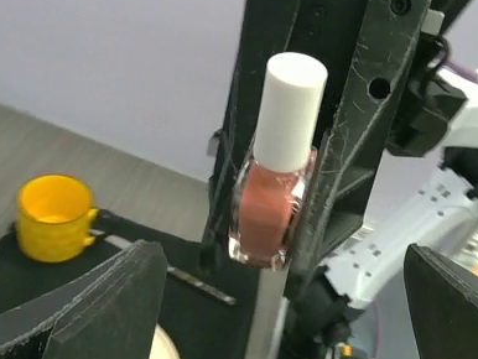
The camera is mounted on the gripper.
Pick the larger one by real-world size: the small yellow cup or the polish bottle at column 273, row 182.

the small yellow cup

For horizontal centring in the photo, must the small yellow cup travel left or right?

right

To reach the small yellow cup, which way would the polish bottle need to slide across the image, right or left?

left

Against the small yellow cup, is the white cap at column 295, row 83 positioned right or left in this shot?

right

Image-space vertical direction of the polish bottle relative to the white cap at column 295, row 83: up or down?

down

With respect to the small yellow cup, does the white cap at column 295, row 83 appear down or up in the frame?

up

